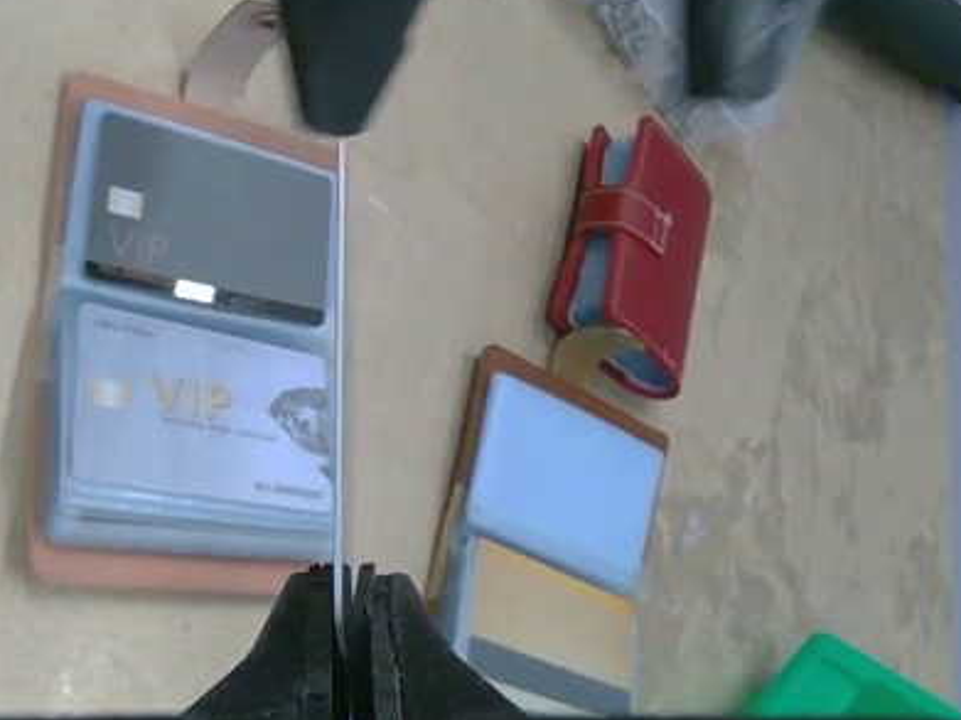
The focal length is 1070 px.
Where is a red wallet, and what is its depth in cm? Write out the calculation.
Location: (642, 202)
Edge pixels: (609, 372), (656, 121)
Size in the image = √((656 − 609)² + (372 − 121)²) = 255 px
Actual size ≈ 11.3 cm
Distance = focal length × actual size / size in the image = 1070 × 11.3 / 255 = 47.4 cm
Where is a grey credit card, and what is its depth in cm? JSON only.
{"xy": [207, 210], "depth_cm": 34.5}
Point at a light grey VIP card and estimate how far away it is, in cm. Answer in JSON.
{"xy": [200, 401], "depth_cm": 32.2}
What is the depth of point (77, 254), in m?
0.318
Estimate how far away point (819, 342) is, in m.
0.583
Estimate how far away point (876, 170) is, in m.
0.666
